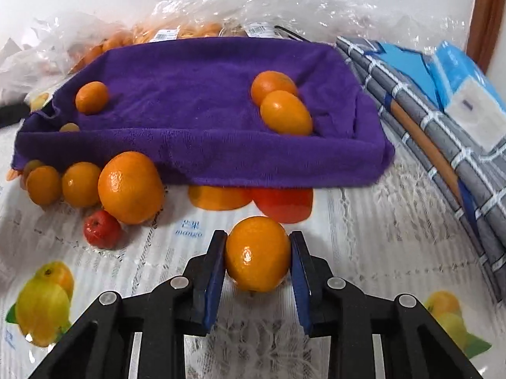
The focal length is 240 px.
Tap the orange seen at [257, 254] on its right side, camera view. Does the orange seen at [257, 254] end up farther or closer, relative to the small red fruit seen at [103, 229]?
Closer.
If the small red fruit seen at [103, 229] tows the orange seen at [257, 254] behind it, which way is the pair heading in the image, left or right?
Left.
